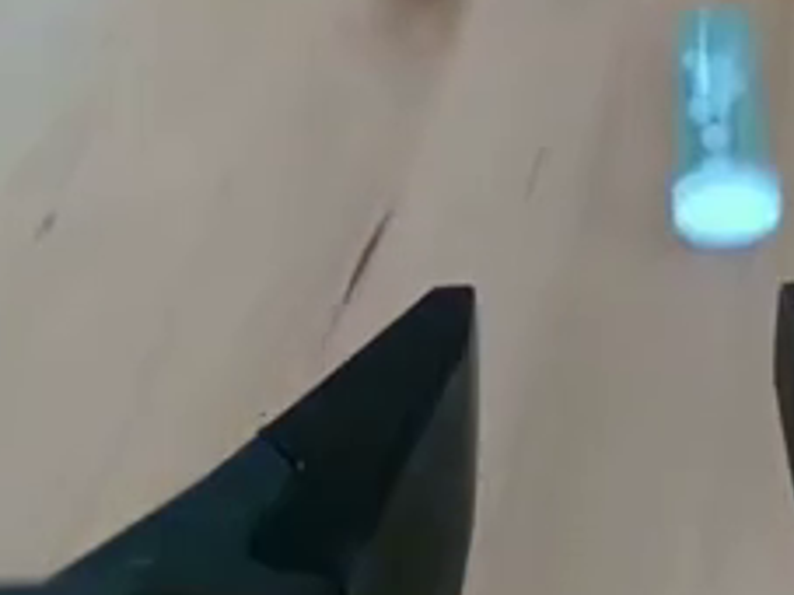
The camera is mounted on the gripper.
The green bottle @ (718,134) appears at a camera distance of 29.5 cm.
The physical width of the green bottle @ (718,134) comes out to 2.3 cm.
